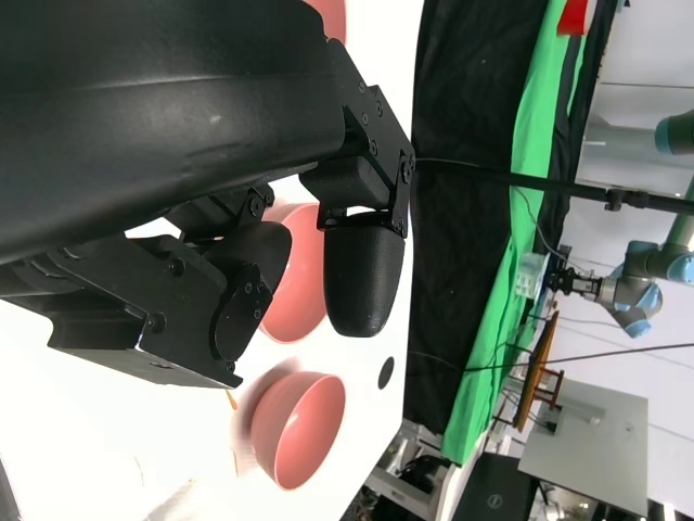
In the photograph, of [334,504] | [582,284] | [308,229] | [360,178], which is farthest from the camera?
[582,284]

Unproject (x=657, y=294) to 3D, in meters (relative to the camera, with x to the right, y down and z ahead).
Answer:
(0.893, 0.100, 1.247)

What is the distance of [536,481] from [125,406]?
1.51 m

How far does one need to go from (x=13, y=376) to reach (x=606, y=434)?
170.7 centimetres

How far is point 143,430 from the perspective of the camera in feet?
1.04

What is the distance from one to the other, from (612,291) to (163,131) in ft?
4.60

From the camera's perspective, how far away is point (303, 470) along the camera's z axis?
1.518ft

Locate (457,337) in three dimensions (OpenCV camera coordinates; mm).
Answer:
(251, 184, 1034)

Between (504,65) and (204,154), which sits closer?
(204,154)

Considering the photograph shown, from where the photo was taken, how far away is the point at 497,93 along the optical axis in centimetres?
82.7

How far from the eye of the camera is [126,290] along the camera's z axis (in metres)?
0.08

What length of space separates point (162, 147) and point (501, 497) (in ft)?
5.35

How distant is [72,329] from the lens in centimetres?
8.6

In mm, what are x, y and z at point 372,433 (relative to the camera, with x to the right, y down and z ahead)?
(34, 299, 740)

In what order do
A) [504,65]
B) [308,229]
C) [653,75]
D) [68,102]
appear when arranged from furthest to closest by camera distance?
[653,75]
[504,65]
[308,229]
[68,102]

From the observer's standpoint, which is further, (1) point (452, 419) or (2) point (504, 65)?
(1) point (452, 419)

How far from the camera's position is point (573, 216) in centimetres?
173.7

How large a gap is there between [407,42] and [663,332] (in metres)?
1.78

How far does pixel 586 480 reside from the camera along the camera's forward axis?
1310 mm

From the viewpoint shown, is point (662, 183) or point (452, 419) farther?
point (662, 183)

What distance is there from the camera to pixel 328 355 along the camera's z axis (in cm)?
54.1

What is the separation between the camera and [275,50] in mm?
77

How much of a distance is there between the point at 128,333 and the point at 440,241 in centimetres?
93.8
